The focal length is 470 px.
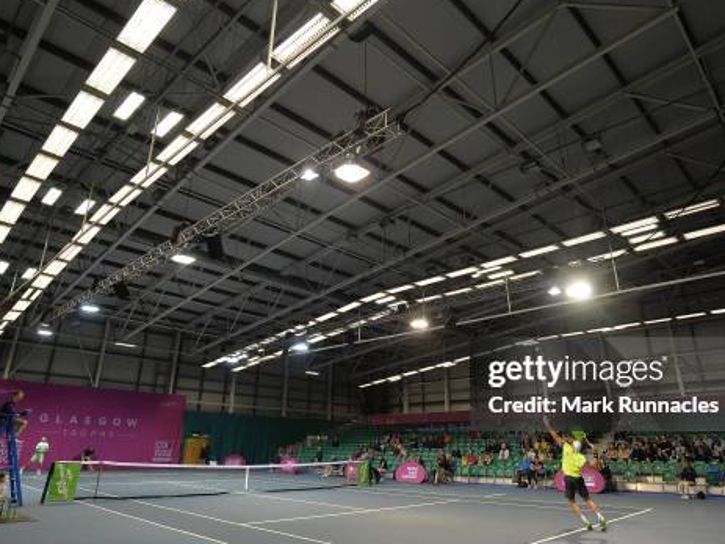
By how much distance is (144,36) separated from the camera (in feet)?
24.8

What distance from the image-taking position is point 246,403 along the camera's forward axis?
1395 inches

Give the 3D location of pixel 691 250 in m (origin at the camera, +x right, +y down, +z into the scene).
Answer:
(14.83, -0.98, 20.58)

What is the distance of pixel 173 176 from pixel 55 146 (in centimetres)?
422

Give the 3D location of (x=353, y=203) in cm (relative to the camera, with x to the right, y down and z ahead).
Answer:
(-29, -229, 1581)

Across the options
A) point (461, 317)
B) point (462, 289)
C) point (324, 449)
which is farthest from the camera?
point (324, 449)

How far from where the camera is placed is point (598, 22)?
9.56 meters

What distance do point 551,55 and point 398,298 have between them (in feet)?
48.2

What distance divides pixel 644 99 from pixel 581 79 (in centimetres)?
172

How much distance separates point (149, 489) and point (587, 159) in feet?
58.8

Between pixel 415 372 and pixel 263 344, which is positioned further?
pixel 415 372

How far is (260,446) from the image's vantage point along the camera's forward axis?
112 feet

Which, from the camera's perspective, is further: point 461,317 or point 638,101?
point 461,317

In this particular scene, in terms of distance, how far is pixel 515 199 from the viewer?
15799 millimetres

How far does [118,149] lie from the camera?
13.8m

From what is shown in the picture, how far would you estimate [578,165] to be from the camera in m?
14.3

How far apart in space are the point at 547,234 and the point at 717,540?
12.8m

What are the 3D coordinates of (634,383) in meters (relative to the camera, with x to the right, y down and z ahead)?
(16.83, 6.87, 28.16)

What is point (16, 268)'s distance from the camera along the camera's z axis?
21761 millimetres

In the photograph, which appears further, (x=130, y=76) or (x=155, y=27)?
(x=130, y=76)

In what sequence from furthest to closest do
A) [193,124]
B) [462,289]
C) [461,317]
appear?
[461,317] > [462,289] > [193,124]

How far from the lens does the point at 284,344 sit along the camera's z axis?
30489mm

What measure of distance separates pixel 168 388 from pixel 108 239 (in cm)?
1527
